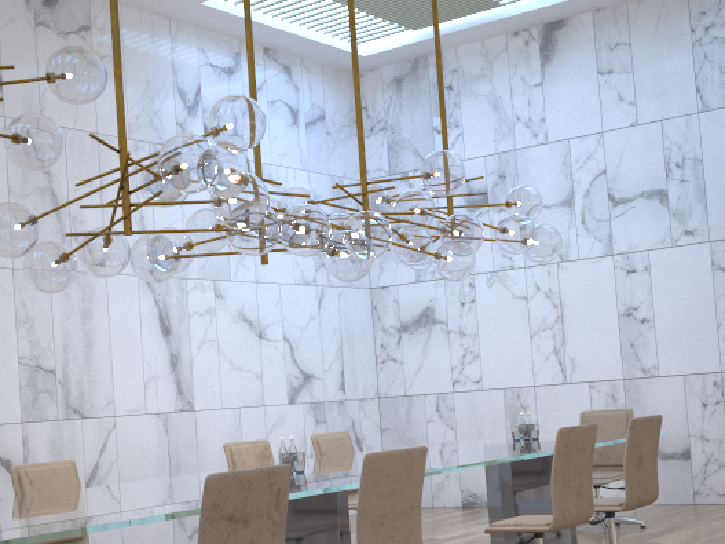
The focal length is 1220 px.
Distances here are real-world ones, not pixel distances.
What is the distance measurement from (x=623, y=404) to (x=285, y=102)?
475cm

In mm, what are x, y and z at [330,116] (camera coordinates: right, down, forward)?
(-353, -1734, 13762)

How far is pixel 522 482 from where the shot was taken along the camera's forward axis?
8983mm

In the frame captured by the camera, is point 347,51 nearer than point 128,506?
No

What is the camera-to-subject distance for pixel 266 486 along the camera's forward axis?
4.69 metres

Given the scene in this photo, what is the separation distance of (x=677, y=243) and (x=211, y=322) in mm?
4585

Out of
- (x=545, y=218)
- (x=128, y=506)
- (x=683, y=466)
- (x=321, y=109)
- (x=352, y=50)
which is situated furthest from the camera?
(x=321, y=109)

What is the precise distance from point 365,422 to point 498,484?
462 cm

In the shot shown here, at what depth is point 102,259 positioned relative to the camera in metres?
6.62

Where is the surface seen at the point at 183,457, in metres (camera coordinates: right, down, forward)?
(-1.65, 1.72, 11.23)

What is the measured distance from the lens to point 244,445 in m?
8.74

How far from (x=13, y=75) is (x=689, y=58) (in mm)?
6296

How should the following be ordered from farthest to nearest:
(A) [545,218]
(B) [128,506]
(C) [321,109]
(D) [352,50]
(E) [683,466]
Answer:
(C) [321,109]
(A) [545,218]
(E) [683,466]
(D) [352,50]
(B) [128,506]

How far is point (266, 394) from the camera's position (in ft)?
40.3

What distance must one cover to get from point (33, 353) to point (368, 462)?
5449 millimetres

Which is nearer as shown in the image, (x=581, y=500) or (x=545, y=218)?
(x=581, y=500)

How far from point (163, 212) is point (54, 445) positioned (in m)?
2.51

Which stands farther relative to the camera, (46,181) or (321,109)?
(321,109)

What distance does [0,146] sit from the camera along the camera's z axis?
9998 mm

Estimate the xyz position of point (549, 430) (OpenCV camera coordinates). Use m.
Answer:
(1.94, 1.64, 12.57)

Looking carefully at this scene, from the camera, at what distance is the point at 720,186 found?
11.6 metres

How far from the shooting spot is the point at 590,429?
7.04 metres

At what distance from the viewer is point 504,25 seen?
12.8 meters
